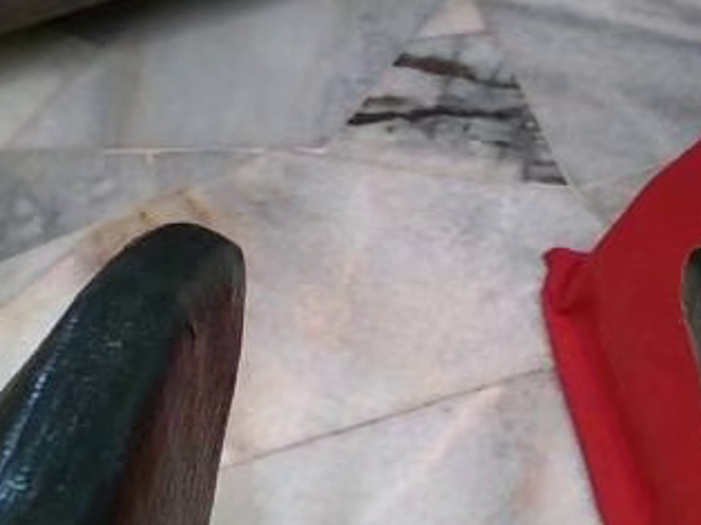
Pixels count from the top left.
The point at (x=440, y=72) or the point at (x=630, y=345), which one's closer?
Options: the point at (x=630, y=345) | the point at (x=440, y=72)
the point at (x=630, y=345)
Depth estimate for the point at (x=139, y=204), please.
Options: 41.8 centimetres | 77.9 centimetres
77.9 centimetres
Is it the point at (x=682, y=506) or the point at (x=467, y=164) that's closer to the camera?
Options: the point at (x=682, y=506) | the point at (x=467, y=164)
the point at (x=682, y=506)
